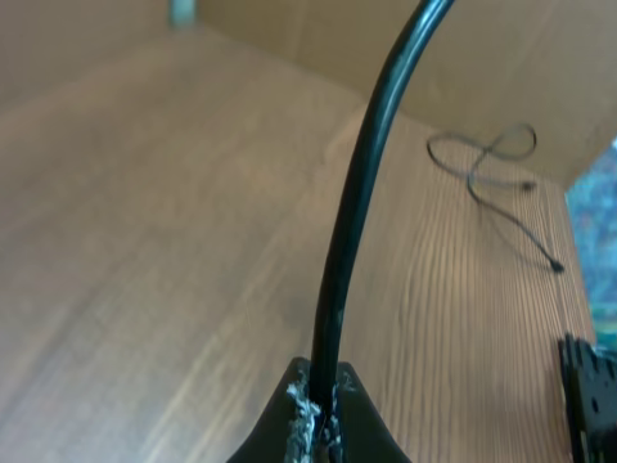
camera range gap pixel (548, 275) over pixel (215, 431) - 0.247 m
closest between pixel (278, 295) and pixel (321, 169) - Pixel (278, 295)
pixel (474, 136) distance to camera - 0.785 m
